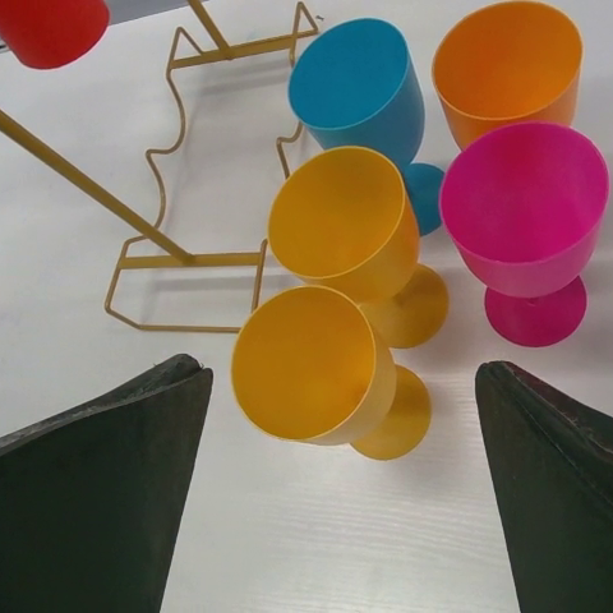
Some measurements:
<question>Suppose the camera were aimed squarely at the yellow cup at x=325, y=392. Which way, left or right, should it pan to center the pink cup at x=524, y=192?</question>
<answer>Right.</answer>
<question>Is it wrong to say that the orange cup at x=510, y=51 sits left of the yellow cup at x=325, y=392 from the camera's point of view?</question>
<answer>Yes.</answer>
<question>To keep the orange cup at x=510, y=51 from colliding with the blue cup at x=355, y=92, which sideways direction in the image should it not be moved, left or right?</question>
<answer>Left.</answer>
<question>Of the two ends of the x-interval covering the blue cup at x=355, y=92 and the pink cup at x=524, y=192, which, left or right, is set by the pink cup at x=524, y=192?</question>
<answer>Right.</answer>
